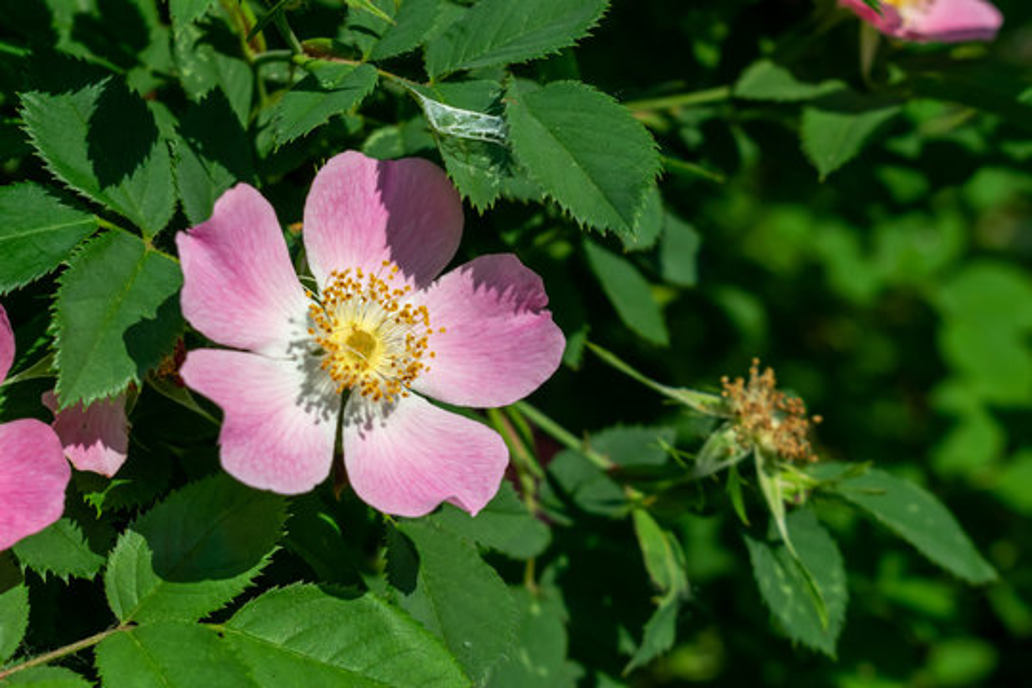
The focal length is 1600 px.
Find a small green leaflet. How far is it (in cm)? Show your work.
Position in the image: (193, 551)
Edge pixels: (109, 602), (281, 497)
Size in pixels = √((281 - 109)² + (602 - 497)²) = 202 px
Physical size ≈ 2.4 cm
Distance = focal length · physical size / size in pixels = 1600 · 2.4 / 202 = 19.0 cm
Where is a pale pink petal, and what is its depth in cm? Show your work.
Position in the image: (241, 276)
Edge pixels: (220, 197), (262, 352)
Size in pixels = √((262 - 220)² + (352 - 197)²) = 161 px
Physical size ≈ 1.9 cm
Distance = focal length · physical size / size in pixels = 1600 · 1.9 / 161 = 18.9 cm
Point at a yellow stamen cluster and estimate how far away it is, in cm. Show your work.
Position in the image: (371, 333)
Edge pixels: (341, 272), (402, 394)
Size in pixels = √((402 - 341)² + (394 - 272)²) = 136 px
Physical size ≈ 1.8 cm
Distance = focal length · physical size / size in pixels = 1600 · 1.8 / 136 = 21.2 cm
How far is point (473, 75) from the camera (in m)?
0.202
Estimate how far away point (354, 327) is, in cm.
20.9
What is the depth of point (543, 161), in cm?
19.1
